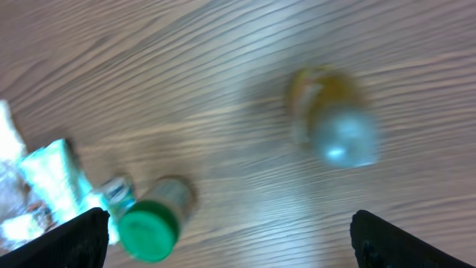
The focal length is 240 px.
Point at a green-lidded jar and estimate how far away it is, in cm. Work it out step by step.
Pixel: (152, 222)
Endpoints: (139, 198), (178, 237)
Size in pixels = √((178 - 139)² + (237 - 198)²) = 55 px
Actual size ≈ 6.2 cm
Depth = focal length · actual size / size in pixels = 240 · 6.2 / 55 = 27.1 cm
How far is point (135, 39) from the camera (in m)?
0.284
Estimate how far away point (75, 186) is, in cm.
33.8
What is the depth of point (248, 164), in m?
0.305
